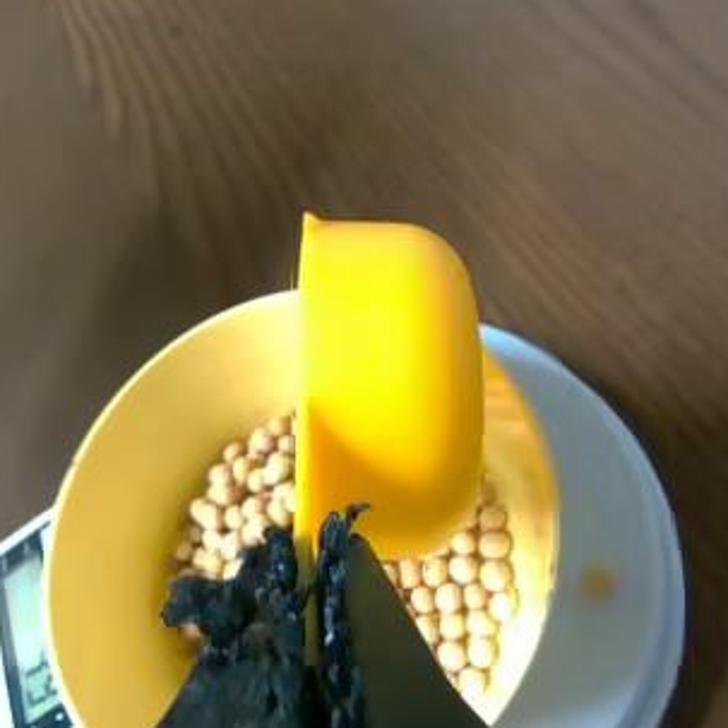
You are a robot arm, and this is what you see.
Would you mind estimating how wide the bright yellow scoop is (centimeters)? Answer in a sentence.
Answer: That'd be about 3.2 centimeters.
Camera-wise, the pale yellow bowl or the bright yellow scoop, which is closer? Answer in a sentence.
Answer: The nearer one is the bright yellow scoop.
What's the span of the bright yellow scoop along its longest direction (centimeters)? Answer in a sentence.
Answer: I'd guess 6.0 centimeters.
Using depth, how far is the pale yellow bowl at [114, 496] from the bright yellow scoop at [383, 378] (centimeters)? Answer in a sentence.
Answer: It comes to 10.3 centimeters.
